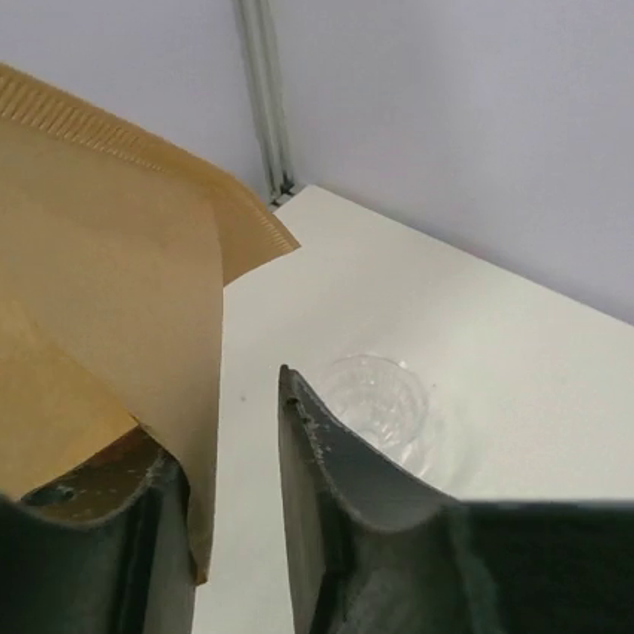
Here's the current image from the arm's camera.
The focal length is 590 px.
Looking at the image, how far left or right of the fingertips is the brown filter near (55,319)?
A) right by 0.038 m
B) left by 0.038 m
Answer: B
